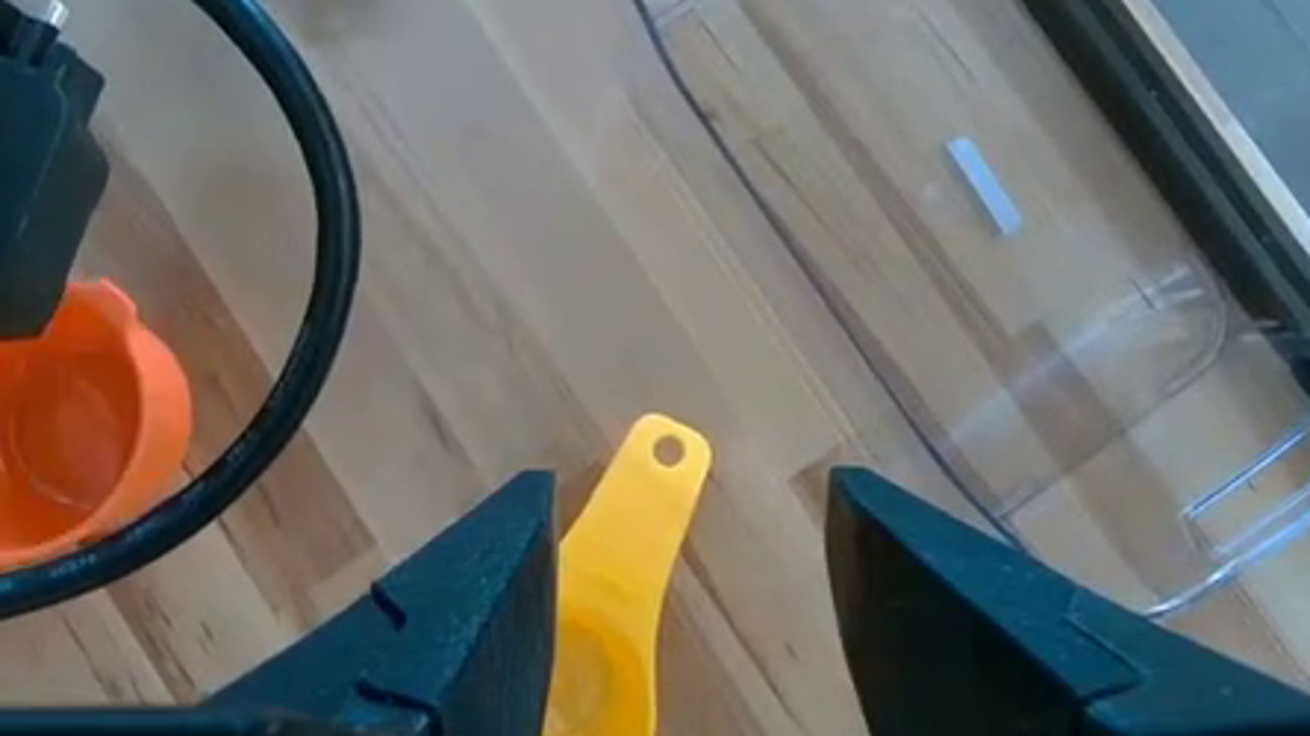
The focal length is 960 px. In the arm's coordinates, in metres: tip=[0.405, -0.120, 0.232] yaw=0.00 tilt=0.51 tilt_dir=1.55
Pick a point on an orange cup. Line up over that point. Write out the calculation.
Orange cup: pixel (22, 431)
Where the gripper would land: (641, 492)
Gap right in the image: about -0.218 m
Gap up in the image: about 0.022 m
Image right, in the arm's axes = (cos(yaw), sin(yaw)) = (cos(0.00), sin(0.00)) = (1.000, 0.000)
Image up, in the arm's axes = (-sin(yaw), cos(yaw)) = (0.000, 1.000)
Move = gap right * image right + gap up * image up = -0.218 * (1.000, 0.000) + 0.022 * (0.000, 1.000) = (-0.218, 0.022) m
Target = tip + move = (0.405, -0.120) + (-0.218, 0.022) = (0.187, -0.098) m
Distance to move = sqrt((-0.218)^2 + 0.022^2) = 0.219 m
Lined up before moving (within 0.02 m)? 0.219 >= 0.02, so no
